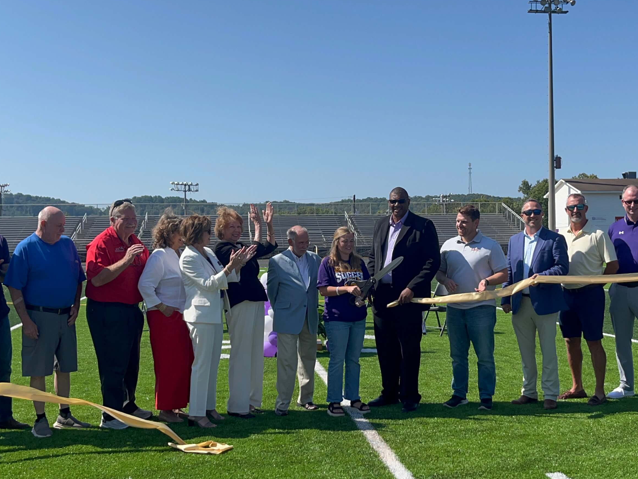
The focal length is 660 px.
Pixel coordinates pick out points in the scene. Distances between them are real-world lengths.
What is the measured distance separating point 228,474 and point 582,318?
369cm

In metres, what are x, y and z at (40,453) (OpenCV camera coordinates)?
(-2.10, 1.62, 5.10)

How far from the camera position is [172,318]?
5.74 m

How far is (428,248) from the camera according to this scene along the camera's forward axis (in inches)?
247

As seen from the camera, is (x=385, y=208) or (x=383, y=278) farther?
(x=385, y=208)

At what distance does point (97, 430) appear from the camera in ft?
18.8

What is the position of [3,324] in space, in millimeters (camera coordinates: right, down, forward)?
(-2729, 732, 5856)

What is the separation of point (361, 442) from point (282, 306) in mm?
1565

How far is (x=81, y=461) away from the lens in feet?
15.9

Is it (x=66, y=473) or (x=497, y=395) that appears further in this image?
(x=497, y=395)

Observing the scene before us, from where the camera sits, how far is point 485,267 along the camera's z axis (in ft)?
20.4

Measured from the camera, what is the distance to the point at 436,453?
4.79 metres

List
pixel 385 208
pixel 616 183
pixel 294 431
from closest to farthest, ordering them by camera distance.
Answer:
1. pixel 294 431
2. pixel 385 208
3. pixel 616 183

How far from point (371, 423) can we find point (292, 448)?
0.96m

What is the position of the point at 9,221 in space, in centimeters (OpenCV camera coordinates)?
(-2538, -149, 5562)

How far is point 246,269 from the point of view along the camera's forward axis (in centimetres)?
606

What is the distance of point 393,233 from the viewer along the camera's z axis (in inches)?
251

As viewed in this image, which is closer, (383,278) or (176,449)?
(176,449)

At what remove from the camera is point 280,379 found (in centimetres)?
626

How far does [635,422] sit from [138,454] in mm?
4035

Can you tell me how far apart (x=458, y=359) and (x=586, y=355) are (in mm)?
3471

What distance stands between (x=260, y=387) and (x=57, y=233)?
7.54 feet

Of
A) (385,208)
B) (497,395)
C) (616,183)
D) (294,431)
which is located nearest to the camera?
(294,431)
